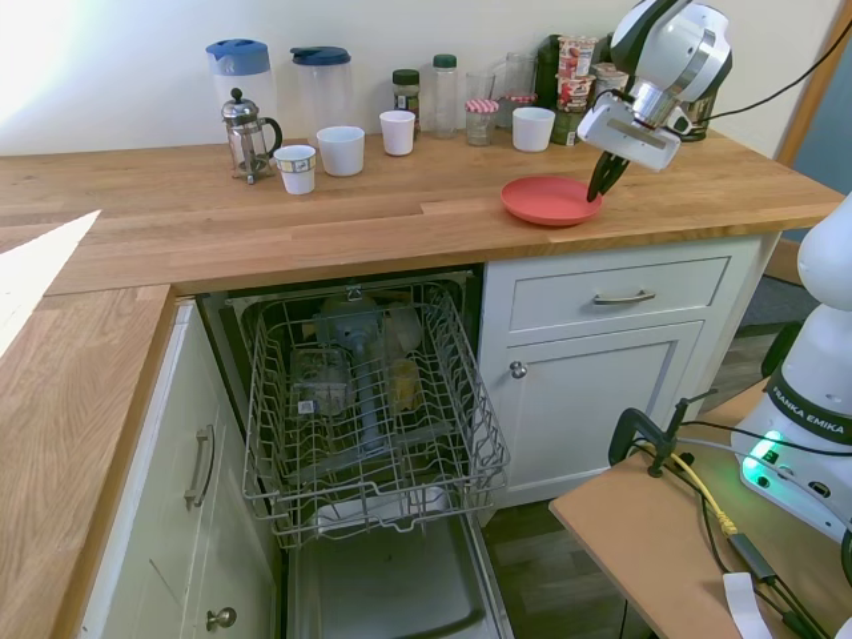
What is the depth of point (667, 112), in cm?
88.0
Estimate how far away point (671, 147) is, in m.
0.951
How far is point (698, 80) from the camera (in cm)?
76.6
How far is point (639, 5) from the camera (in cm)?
75.0
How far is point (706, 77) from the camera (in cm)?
76.1
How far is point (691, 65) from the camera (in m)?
0.757
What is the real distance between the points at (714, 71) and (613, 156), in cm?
22.1
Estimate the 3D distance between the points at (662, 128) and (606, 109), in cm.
11.9
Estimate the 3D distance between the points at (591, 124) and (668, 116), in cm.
13.1
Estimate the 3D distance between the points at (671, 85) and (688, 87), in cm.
2.5
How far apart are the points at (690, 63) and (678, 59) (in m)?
0.018
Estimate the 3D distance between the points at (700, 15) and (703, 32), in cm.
7.4
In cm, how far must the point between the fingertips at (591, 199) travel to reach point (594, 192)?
2.3
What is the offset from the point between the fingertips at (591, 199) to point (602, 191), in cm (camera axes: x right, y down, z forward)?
1.4, -1.1, -2.1
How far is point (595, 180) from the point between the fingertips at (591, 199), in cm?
3.9
